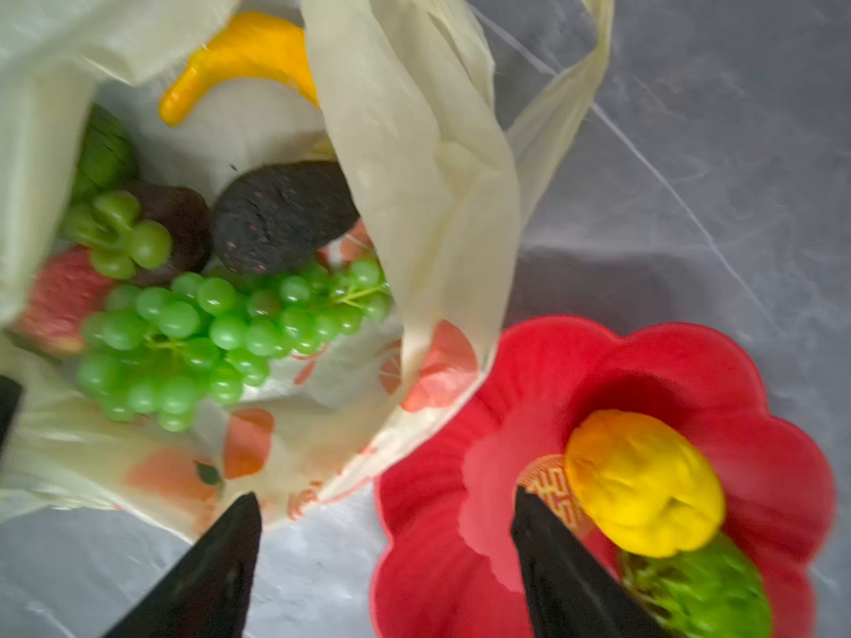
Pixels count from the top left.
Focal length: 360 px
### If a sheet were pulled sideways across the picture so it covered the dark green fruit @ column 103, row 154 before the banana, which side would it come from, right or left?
left

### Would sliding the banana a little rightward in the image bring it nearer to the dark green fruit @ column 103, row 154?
no

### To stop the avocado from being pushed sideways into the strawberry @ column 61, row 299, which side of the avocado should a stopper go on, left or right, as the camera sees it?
left

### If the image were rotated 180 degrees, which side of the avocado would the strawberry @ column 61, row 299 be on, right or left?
right

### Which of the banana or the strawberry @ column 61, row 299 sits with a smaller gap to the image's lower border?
the strawberry

